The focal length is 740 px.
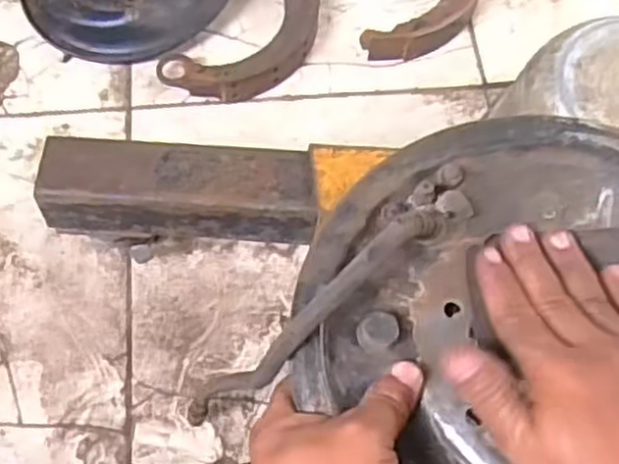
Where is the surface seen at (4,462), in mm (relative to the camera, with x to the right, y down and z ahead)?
(-280, 212, 642)

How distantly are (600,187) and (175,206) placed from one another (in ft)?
1.032

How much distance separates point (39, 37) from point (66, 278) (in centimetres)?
30.8

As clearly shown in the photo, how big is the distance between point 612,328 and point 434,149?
0.131m

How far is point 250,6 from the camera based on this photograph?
888 millimetres

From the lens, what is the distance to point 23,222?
2.457ft

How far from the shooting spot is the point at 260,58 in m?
0.825

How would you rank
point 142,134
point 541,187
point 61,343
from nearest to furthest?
1. point 541,187
2. point 61,343
3. point 142,134

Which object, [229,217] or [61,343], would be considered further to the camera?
[61,343]

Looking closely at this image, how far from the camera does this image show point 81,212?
615mm

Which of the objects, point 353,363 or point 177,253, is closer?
point 353,363

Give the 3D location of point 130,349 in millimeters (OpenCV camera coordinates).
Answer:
(-174, 115, 699)

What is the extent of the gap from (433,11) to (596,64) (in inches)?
8.67

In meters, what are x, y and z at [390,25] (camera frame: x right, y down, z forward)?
(0.090, -0.236, 0.875)

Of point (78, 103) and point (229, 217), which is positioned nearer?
point (229, 217)

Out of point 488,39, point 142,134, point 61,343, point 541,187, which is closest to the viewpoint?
point 541,187

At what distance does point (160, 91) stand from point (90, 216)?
256mm

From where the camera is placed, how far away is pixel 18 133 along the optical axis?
0.796 m

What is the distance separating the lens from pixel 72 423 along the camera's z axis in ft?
2.176

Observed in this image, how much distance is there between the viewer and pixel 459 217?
1.396 ft

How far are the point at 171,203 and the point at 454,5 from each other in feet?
1.528

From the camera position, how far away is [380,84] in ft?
2.844

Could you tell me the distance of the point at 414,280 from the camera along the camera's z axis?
418 millimetres
